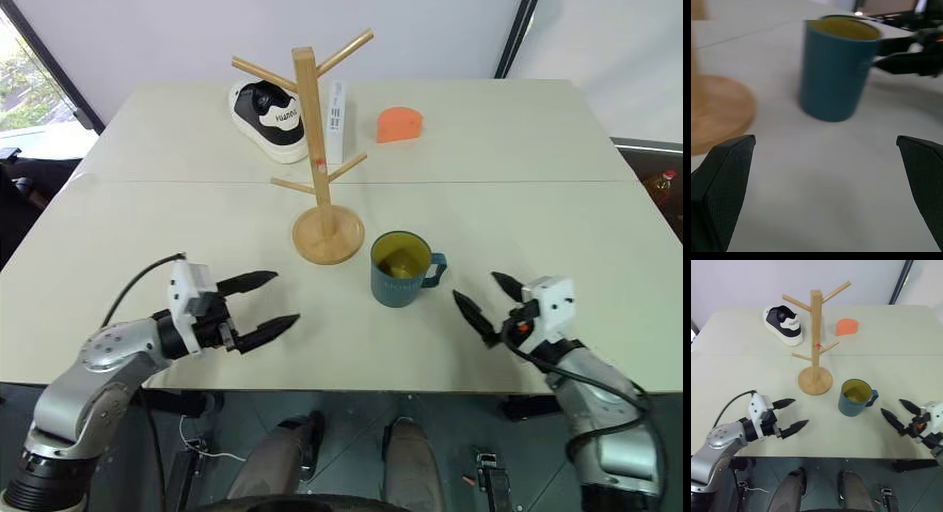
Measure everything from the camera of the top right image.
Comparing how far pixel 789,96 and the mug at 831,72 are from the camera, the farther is pixel 789,96.
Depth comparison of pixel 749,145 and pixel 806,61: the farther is pixel 806,61.
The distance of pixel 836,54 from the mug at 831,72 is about 1.8 cm.
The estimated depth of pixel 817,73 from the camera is 20.8 cm.
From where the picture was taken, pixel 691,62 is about 18.0 cm away.
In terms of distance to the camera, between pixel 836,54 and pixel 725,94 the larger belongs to pixel 725,94.
